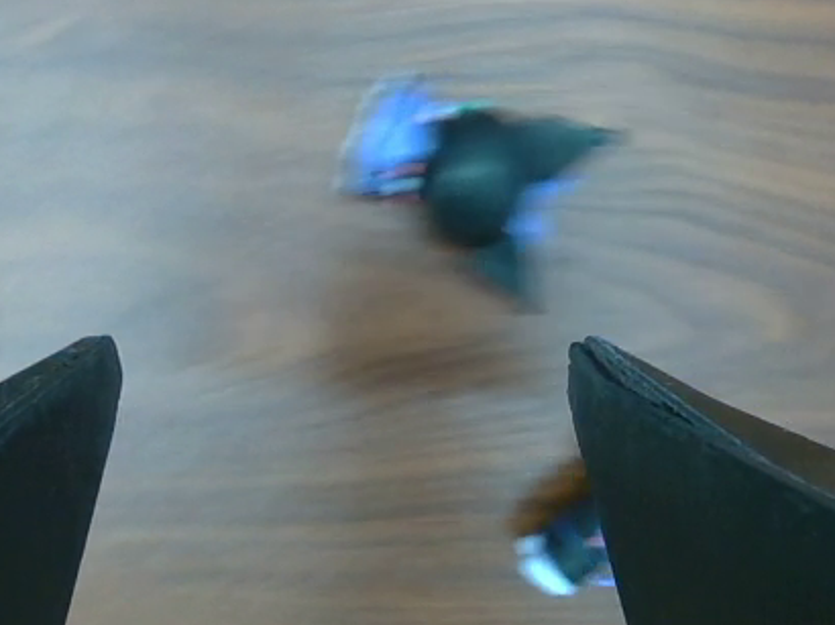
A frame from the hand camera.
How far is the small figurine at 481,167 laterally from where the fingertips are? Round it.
Right by 0.03 metres.
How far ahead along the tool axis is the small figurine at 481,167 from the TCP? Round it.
Around 0.06 metres.
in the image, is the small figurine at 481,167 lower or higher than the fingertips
Higher.
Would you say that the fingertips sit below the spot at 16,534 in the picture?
No.
